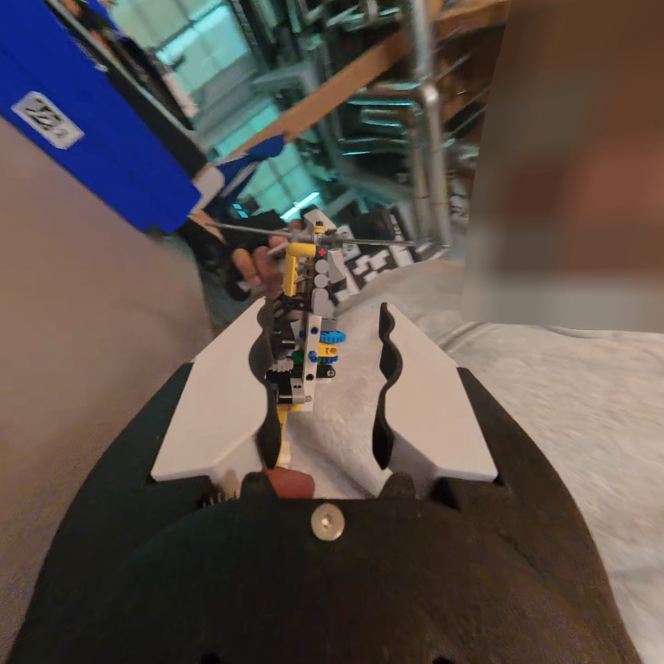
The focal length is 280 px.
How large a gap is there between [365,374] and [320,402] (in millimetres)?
58

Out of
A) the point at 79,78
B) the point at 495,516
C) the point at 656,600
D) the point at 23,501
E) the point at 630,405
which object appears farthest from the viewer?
the point at 79,78

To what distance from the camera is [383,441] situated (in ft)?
0.246

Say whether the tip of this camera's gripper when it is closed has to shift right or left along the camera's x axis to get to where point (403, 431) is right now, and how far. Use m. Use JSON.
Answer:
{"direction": "right", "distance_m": 0.018}

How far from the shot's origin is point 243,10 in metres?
4.530

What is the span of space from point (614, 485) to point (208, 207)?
242.6 centimetres

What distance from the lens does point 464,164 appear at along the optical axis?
248.1cm

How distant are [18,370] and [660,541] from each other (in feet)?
1.232

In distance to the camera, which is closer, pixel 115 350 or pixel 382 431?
pixel 382 431

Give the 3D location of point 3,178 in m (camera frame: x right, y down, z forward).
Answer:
(-0.256, -0.120, 0.217)

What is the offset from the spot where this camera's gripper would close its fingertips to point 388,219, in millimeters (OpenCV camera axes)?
(65, -117, 171)

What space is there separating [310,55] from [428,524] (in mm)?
5024

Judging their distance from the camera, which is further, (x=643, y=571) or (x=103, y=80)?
(x=103, y=80)

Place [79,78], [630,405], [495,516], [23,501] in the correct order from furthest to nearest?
1. [79,78]
2. [630,405]
3. [23,501]
4. [495,516]

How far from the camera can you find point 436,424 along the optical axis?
73 mm

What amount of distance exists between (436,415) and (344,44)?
4.677m

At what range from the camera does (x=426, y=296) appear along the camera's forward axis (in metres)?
0.380

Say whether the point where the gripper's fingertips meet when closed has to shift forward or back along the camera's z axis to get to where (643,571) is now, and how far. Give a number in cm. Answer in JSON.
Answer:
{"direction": "forward", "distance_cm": 2.0}

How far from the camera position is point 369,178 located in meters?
3.978

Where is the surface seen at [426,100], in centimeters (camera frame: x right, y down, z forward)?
(73.1, -178.7, 215.4)

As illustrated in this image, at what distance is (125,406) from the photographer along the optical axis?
0.575ft

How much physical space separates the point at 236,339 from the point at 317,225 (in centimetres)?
12.3

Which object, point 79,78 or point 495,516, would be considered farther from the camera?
point 79,78

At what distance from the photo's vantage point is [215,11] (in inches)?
190.51

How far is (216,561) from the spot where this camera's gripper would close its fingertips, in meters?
0.121

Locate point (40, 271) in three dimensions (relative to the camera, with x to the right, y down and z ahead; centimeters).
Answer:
(-19.6, -4.0, 18.7)

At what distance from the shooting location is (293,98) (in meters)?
4.704
